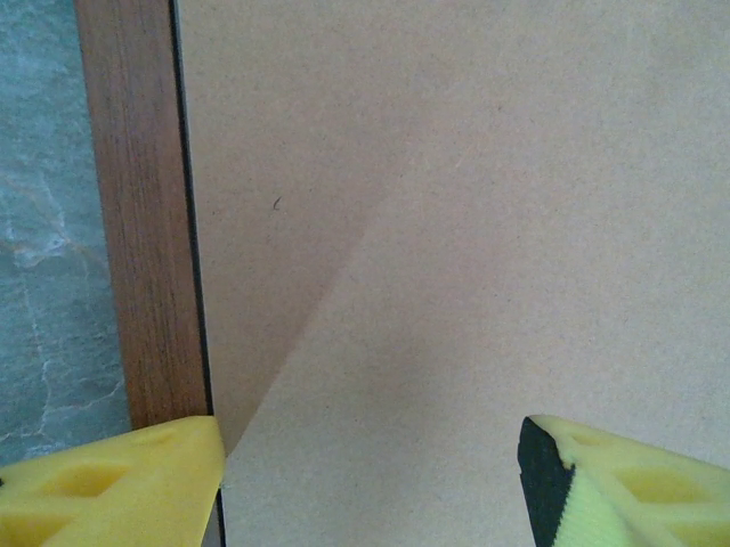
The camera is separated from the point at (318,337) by 10 centimeters.
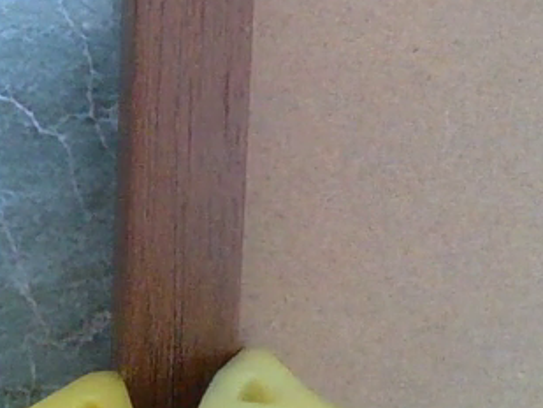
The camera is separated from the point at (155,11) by 8 centimeters.
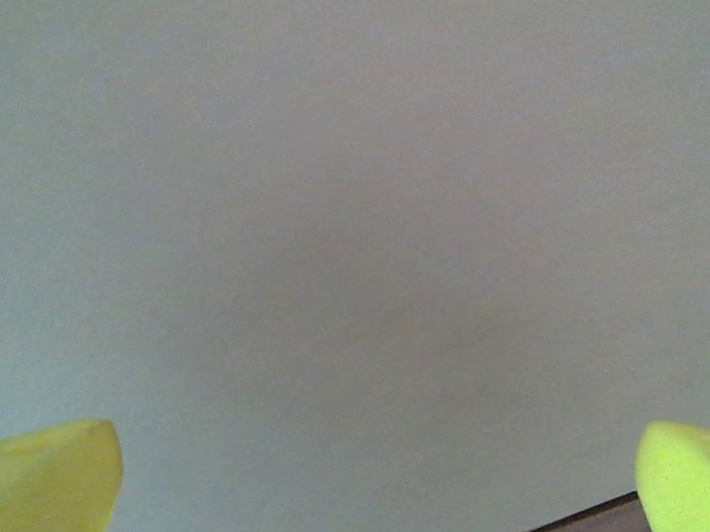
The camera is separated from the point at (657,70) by 15 centimeters.
